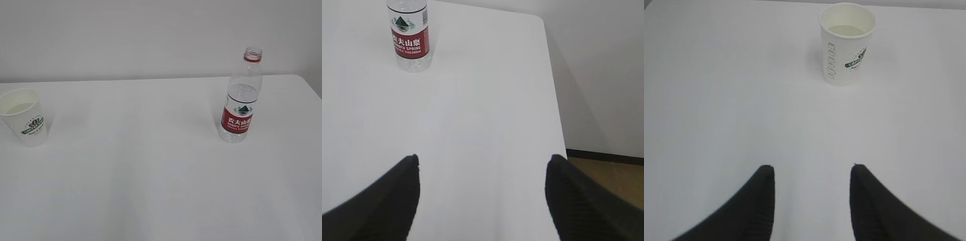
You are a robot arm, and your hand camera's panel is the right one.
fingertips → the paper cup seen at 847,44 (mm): 311
